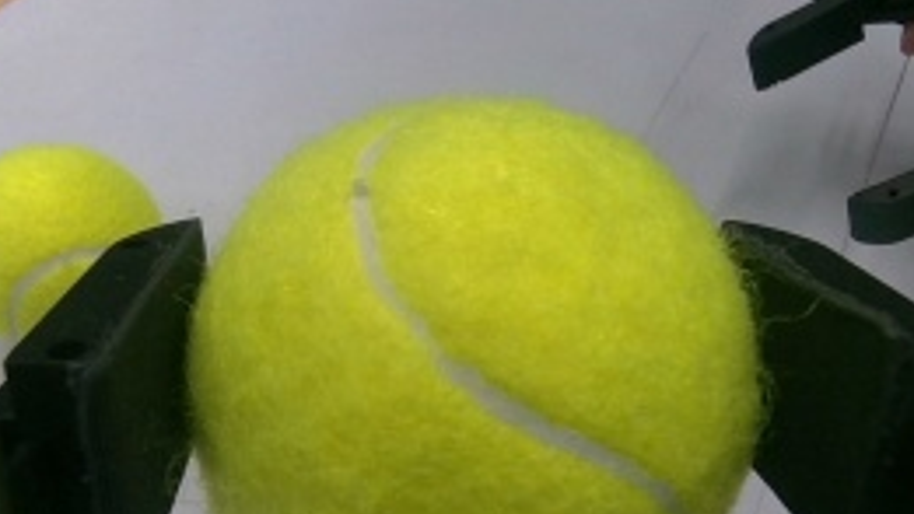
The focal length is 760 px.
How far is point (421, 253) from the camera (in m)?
0.08
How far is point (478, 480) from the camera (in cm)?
7.5
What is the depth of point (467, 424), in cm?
7.4
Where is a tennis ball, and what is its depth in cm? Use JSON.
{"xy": [474, 365], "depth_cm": 7.4}
